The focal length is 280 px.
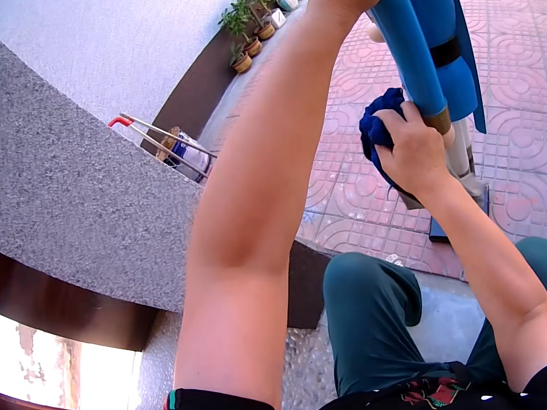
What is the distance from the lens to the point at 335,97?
1.431 metres

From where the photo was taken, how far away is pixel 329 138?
133.4cm

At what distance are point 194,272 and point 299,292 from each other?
718 millimetres

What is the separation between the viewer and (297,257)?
85.8 centimetres

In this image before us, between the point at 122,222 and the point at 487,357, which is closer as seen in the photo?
the point at 487,357

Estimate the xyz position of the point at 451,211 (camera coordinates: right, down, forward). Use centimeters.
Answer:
(20.1, 0.7, 27.6)

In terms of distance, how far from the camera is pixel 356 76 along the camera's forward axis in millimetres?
1393

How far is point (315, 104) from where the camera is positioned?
0.667 ft

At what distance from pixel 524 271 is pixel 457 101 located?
0.859 feet

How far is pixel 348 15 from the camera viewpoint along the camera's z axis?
181 millimetres

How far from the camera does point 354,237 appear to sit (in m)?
1.015

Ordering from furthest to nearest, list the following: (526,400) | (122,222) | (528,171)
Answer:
(528,171), (122,222), (526,400)

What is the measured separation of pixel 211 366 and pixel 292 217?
0.415 feet

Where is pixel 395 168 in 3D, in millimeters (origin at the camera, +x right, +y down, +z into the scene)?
(150, -47, 327)

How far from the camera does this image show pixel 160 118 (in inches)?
77.79

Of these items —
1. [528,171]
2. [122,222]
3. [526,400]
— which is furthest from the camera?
[528,171]

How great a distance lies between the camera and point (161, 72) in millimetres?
1900

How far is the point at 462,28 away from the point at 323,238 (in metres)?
0.933

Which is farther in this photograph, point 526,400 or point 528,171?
point 528,171

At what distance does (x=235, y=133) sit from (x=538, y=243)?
1.495ft

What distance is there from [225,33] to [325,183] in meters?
1.733

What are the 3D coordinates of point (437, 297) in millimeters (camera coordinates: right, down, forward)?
(491, 292, 727)
